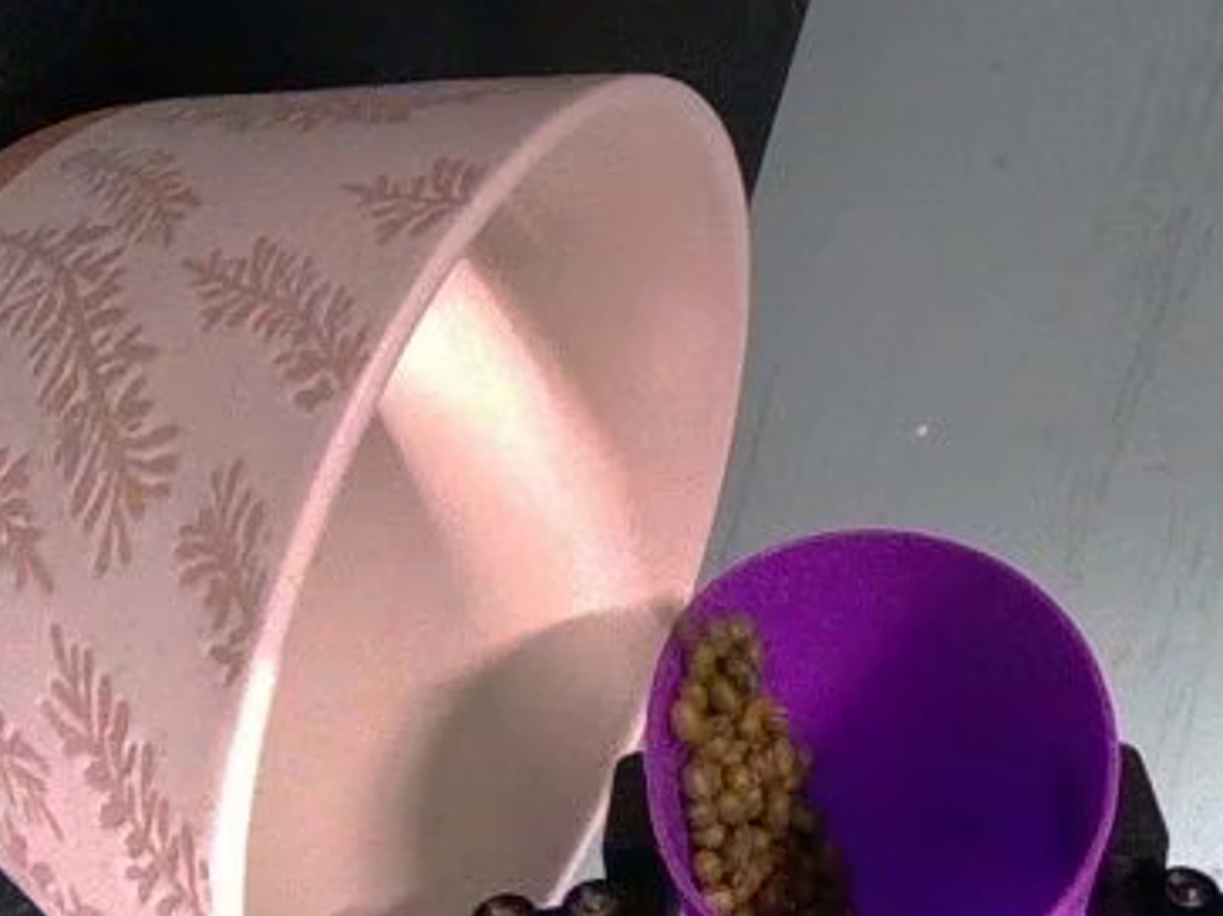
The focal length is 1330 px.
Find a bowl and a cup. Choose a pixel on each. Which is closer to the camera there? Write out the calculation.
Bowl: at (52, 415), depth ≈ 13.2 cm
Cup: at (941, 752), depth ≈ 16.8 cm
Compare the depths: 13.2 < 16.8
Closer to the camera: bowl
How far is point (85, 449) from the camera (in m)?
0.13
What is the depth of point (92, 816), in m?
0.12
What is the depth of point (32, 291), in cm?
14.1
